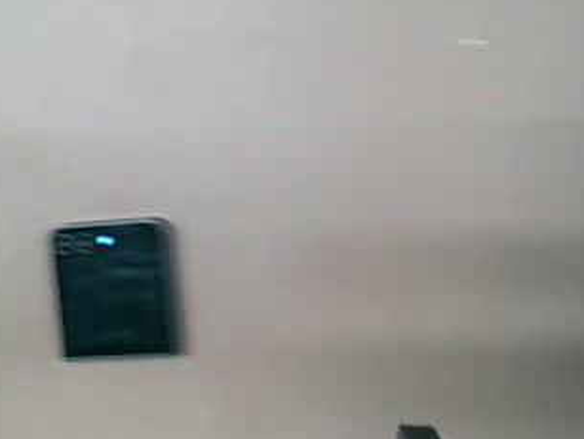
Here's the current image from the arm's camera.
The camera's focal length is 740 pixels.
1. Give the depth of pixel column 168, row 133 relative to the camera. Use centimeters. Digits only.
42.8
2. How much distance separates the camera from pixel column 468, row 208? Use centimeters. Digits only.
41.7
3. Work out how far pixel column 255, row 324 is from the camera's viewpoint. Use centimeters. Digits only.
43.8
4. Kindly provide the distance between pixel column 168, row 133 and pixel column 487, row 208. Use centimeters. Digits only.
18.6
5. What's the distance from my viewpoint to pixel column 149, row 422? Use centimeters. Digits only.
45.4
